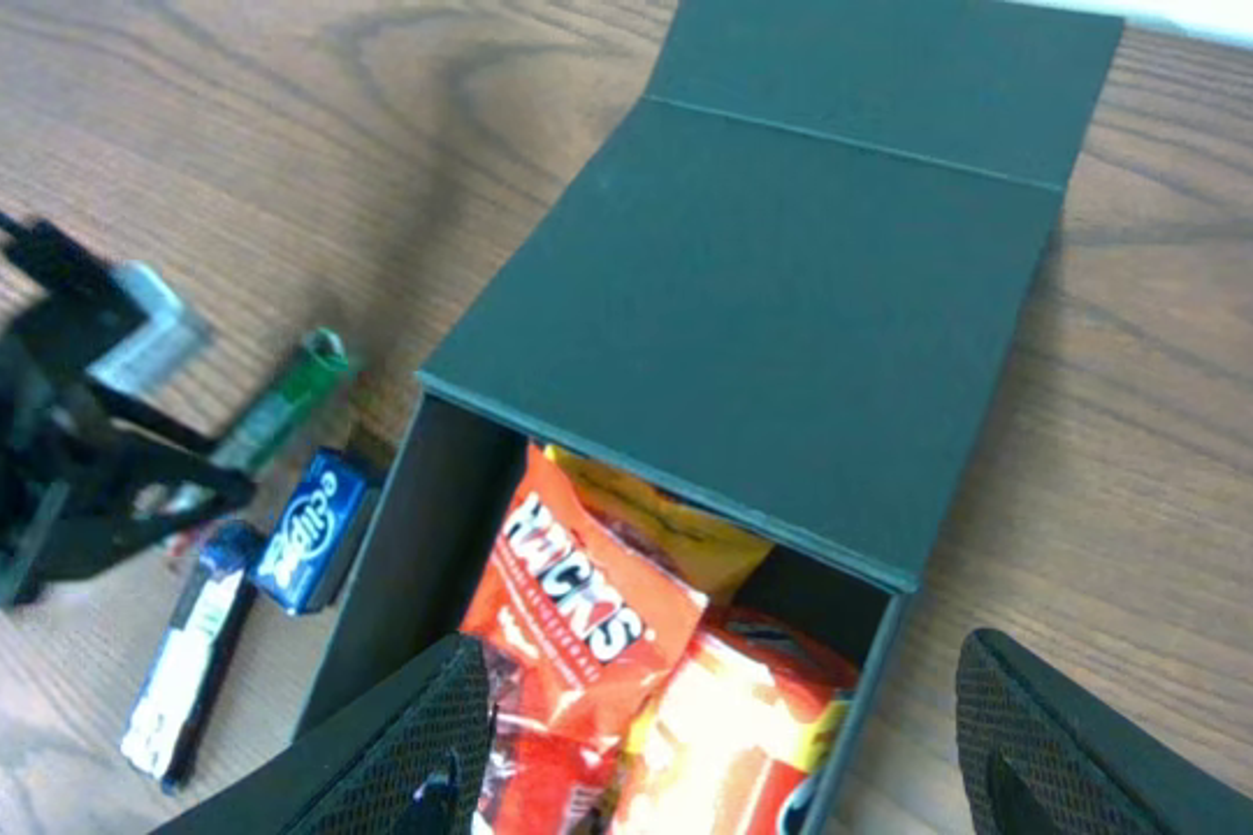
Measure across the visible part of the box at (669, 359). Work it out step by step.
Physical span ~ 19.8 cm
Endpoints: (485, 292), (963, 466)
Span in pixels = sqrt((963 - 485)**2 + (466 - 292)**2) = 509 px
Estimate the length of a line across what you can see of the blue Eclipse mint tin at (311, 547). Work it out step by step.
Physical span ~ 7.9 cm
Endpoints: (281, 606), (355, 464)
Span in pixels = sqrt((355 - 281)**2 + (606 - 464)**2) = 160 px
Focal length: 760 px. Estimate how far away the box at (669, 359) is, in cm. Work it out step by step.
Distance from the camera = focal length * physical span / span in pixels = 760 * 19.8 / 509 = 29.6 cm
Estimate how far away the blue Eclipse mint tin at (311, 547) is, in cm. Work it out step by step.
Distance from the camera = focal length * physical span / span in pixels = 760 * 7.9 / 160 = 37.5 cm
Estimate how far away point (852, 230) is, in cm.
30.6
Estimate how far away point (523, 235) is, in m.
0.384
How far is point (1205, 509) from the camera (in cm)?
27.7
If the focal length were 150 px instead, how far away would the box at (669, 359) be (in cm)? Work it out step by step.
Distance from the camera = focal length * physical span / span in pixels = 150 * 19.8 / 509 = 5.8 cm
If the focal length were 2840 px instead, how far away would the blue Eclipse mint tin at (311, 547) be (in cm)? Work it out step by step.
Distance from the camera = focal length * physical span / span in pixels = 2840 * 7.9 / 160 = 140.2 cm
